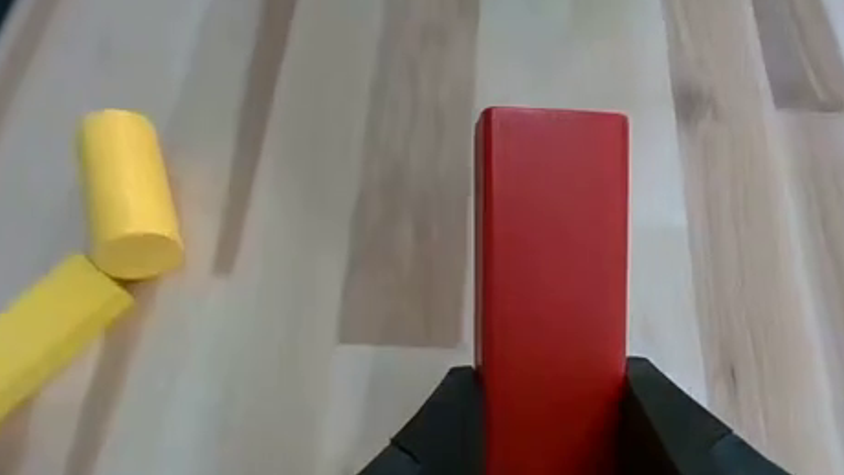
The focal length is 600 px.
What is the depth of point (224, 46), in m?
0.279
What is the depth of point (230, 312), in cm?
22.4
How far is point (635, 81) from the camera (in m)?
0.267
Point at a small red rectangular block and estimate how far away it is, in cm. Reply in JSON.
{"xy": [553, 153], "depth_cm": 9.8}
